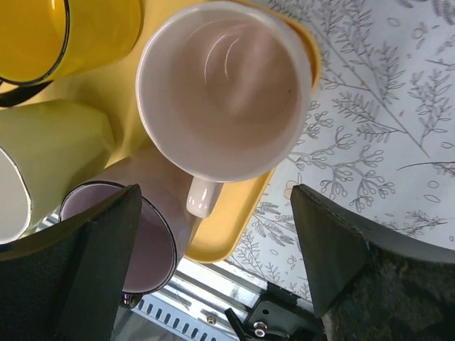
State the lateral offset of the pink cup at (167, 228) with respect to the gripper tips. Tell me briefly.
Maybe 3.0 cm to the left.

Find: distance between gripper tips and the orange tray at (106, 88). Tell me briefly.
Roughly 16.8 cm.

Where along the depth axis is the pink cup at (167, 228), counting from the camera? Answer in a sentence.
It's 19.5 cm away.

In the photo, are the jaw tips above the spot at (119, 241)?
Yes.

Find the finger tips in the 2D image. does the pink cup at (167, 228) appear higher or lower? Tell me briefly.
The pink cup at (167, 228) is lower in the 2D image.

